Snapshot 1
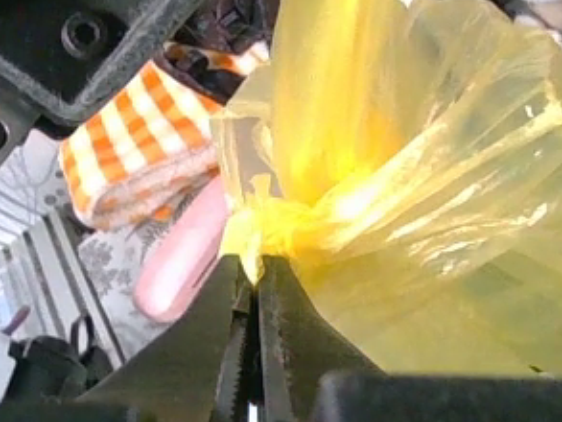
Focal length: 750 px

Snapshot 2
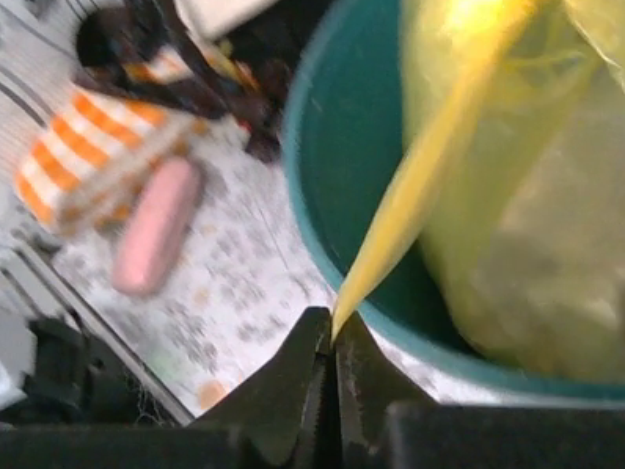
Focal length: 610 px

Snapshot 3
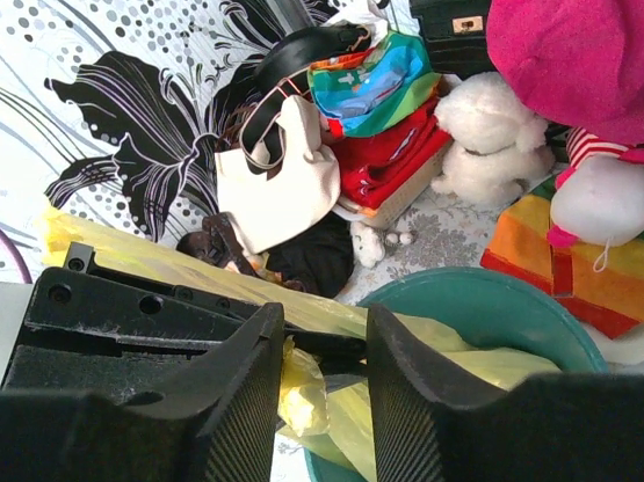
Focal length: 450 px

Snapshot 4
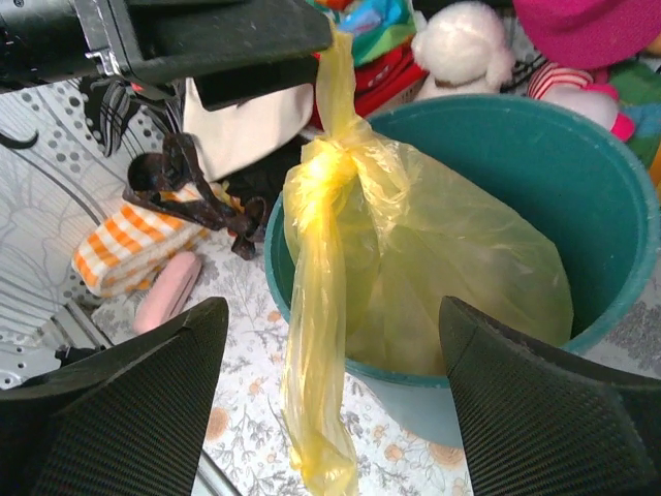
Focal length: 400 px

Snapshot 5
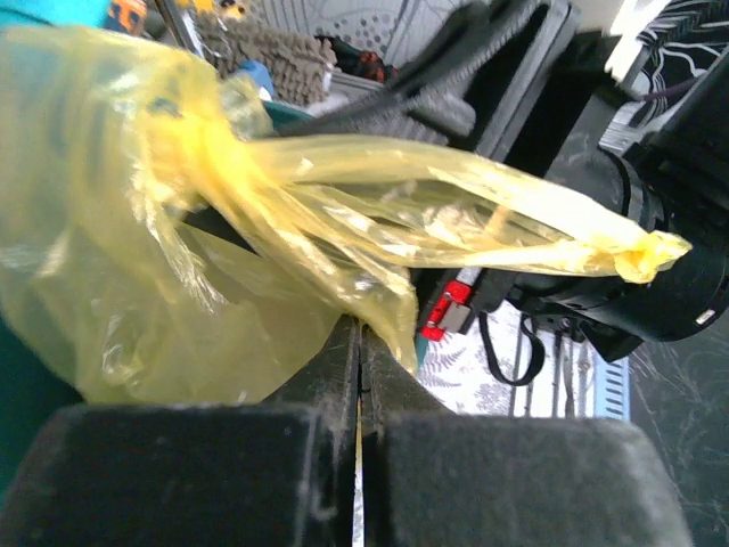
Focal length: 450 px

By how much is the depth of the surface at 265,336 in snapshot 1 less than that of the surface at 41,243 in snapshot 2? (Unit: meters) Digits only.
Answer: 0.709
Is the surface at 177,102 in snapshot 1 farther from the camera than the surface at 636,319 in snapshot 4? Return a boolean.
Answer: True
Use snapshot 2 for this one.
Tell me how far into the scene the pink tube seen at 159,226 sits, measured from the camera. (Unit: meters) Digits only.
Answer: 0.676
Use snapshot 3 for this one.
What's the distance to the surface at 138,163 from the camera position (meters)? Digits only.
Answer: 0.808
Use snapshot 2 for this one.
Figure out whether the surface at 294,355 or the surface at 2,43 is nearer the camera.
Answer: surface at 294,355
